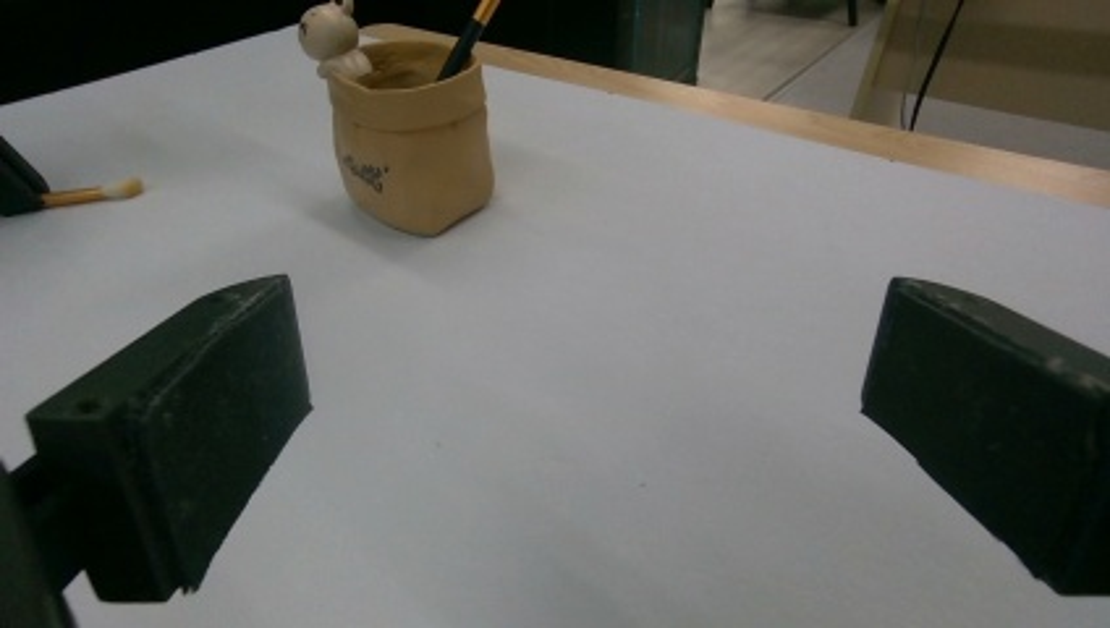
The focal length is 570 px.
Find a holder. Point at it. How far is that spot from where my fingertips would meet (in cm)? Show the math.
Where the fingertips would meet: pixel (598, 346), depth ~ 11.2 cm
Holder: pixel (417, 145), depth ~ 26.1 cm
Forward = object depth - fingertip depth = 26.1 - 11.2 = 14.9 cm
Right of the fingertips ~ -7.1 cm
Down from the fingertips ~ -8.4 cm
Distance = sqrt(forward**2 + right**2 + down**2) = sqrt(14.9**2 + (-7.1)**2 + (-8.4)**2) = 18.5 cm
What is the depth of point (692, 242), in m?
0.285
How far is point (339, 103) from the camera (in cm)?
26.6
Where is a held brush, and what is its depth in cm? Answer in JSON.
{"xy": [92, 197], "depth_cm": 33.6}
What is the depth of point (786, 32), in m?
2.851
